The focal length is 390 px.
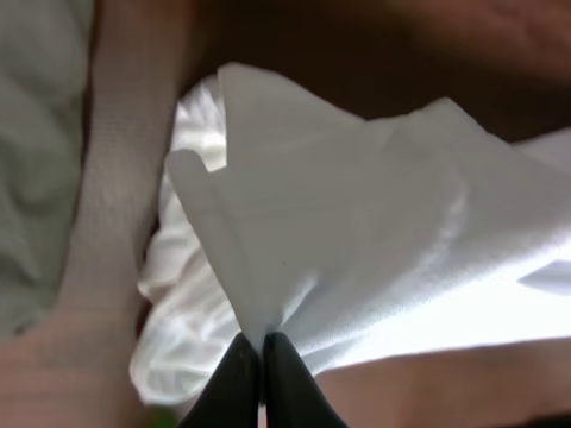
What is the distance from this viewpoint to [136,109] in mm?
186

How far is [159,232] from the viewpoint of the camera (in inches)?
8.56

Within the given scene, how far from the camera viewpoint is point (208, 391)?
0.06 meters

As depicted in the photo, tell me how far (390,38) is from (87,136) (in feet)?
0.53

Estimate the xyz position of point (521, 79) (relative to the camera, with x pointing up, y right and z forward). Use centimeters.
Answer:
(7.9, 13.8, 23.4)

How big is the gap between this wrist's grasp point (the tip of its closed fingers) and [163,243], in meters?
0.14

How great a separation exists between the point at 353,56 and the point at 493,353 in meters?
0.31

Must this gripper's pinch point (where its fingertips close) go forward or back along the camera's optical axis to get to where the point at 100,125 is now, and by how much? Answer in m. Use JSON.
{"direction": "forward", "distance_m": 0.090}

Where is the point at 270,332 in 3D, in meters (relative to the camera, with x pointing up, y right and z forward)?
(-0.030, -0.004, 0.097)

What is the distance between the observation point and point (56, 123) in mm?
143

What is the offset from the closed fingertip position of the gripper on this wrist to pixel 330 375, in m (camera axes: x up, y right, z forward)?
(-0.100, 0.043, 0.228)

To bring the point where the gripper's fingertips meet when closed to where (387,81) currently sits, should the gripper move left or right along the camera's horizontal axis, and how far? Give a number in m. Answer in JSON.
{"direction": "right", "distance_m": 0.061}

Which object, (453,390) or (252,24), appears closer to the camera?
(252,24)

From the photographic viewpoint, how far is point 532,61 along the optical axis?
0.755ft

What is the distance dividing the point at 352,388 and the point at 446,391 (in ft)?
0.35

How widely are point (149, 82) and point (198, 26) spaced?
0.114 ft

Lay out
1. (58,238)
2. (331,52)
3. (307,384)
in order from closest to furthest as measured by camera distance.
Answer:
(307,384), (58,238), (331,52)

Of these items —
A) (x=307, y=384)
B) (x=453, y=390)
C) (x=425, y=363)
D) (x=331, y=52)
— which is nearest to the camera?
(x=307, y=384)

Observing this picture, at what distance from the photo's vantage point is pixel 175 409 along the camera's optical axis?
297 millimetres

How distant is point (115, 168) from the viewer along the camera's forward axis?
19.7 cm

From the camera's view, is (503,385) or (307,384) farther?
(503,385)

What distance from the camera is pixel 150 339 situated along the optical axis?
0.24 metres

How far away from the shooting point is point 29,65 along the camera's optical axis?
0.13 metres

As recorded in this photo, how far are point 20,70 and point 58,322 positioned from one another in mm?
166

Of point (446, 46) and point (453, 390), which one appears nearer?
point (446, 46)

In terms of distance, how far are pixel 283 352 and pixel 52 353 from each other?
232mm

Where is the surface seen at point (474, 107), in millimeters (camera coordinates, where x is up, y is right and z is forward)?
(63, 111, 235)
